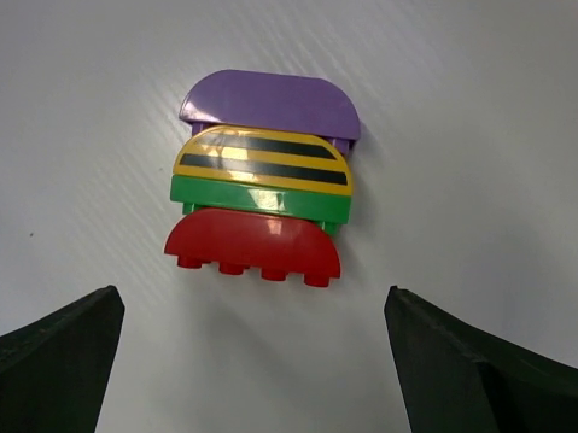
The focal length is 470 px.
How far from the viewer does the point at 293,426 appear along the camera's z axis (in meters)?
0.197

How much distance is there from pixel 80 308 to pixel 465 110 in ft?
0.507

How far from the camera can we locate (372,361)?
0.193 m

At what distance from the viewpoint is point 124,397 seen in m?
0.203

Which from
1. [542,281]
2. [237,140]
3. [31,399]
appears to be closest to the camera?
[31,399]

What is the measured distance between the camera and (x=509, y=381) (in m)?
0.076

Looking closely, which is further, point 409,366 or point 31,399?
point 409,366

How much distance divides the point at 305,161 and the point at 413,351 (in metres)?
0.072

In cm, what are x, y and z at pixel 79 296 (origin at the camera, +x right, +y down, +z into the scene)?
(-9.3, 3.5, 20.4)

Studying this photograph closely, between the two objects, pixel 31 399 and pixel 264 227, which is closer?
pixel 31 399

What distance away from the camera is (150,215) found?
20.0cm

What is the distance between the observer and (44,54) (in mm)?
202

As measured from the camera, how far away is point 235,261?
0.546ft

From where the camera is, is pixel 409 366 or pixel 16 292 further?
pixel 16 292

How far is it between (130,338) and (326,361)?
8.6cm

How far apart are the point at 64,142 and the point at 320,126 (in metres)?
0.115

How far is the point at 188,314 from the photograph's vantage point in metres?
0.200

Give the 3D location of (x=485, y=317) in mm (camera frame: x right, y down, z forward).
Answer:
(79, 41, 189)

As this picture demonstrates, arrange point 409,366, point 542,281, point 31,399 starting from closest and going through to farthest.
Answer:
1. point 31,399
2. point 409,366
3. point 542,281

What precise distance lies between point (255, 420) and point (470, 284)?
0.106 m

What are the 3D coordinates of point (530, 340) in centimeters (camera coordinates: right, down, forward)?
(9.6, 5.0, 18.7)

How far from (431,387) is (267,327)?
9.7 cm

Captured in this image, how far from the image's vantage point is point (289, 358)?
0.644 feet
